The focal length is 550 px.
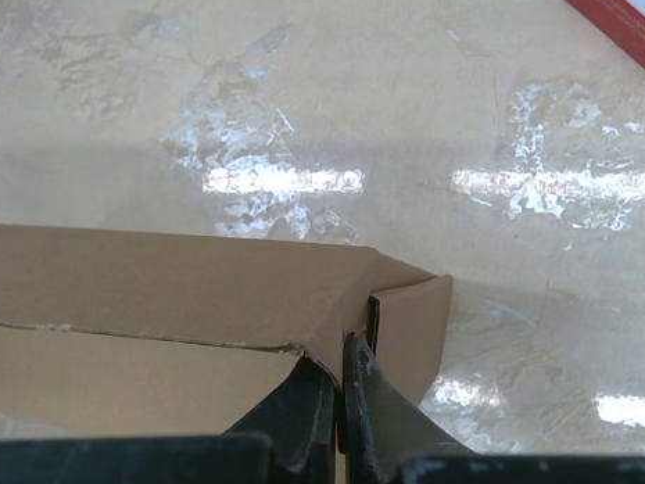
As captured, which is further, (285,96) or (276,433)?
(285,96)

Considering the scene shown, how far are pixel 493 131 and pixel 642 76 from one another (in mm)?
81

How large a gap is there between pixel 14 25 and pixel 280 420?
0.461 m

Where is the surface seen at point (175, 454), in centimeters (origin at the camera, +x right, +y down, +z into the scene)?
(-0.9, 1.3, 3.3)

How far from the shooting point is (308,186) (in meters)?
0.353

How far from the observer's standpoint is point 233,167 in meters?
0.371

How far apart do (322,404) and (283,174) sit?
27.5 cm

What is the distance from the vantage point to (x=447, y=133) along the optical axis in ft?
1.063

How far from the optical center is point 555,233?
0.992 feet

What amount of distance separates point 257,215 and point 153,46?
5.64 inches

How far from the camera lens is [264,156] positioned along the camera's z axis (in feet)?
1.193

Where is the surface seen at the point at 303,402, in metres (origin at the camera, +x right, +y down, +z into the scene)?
(-0.003, 0.028, 0.094)

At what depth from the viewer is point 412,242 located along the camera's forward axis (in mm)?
330

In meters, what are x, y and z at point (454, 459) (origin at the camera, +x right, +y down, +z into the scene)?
(0.008, 0.014, 0.033)

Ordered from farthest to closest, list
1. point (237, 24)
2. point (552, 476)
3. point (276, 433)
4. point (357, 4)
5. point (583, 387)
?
point (237, 24), point (357, 4), point (583, 387), point (276, 433), point (552, 476)

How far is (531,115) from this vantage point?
1.011 feet

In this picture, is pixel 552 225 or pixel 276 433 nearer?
pixel 276 433

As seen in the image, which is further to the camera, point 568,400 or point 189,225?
point 189,225

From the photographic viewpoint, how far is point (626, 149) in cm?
29.1

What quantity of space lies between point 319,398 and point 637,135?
0.891 feet

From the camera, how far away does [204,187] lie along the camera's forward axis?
0.378m

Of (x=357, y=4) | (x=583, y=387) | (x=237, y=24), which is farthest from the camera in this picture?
(x=237, y=24)

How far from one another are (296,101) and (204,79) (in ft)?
0.228
